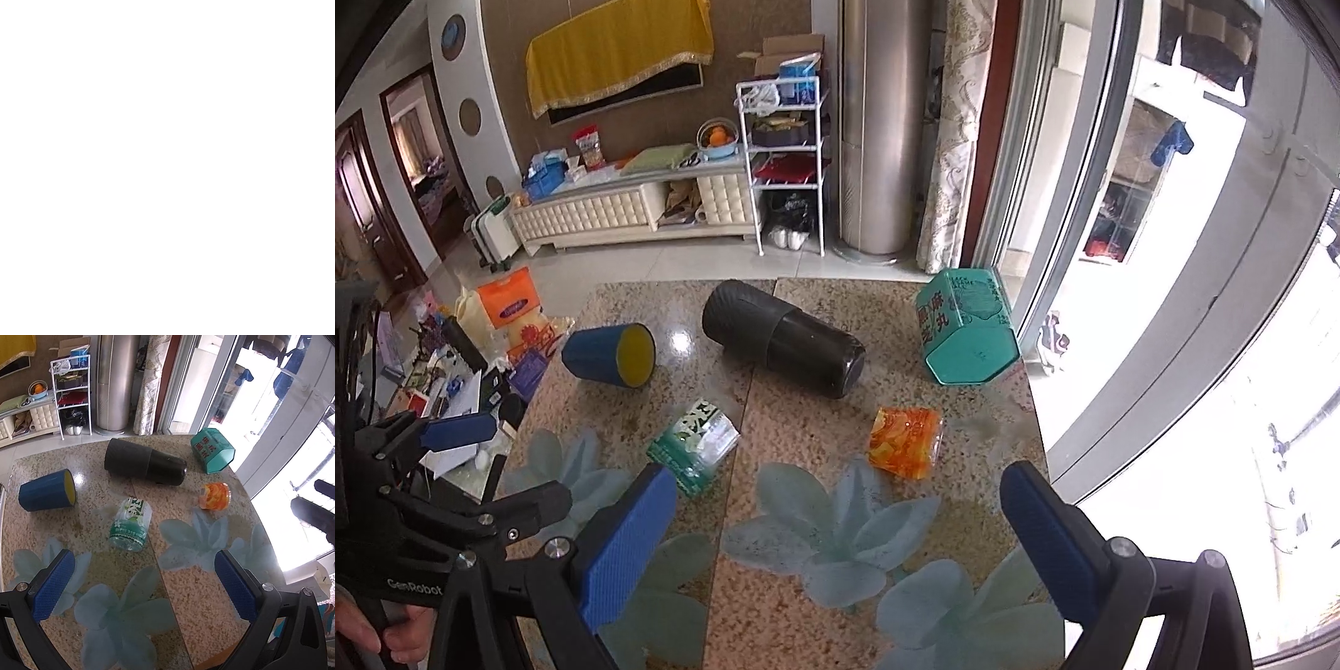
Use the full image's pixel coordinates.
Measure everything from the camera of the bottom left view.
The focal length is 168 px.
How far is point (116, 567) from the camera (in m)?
0.283
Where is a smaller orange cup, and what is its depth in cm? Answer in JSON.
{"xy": [215, 496], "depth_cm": 33.4}
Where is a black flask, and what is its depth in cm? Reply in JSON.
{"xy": [144, 462], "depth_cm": 33.5}
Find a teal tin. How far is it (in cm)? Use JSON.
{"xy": [212, 450], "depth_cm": 37.8}
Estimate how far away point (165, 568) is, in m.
0.296
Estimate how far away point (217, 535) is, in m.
0.348
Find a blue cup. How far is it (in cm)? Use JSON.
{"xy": [47, 491], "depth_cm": 26.8}
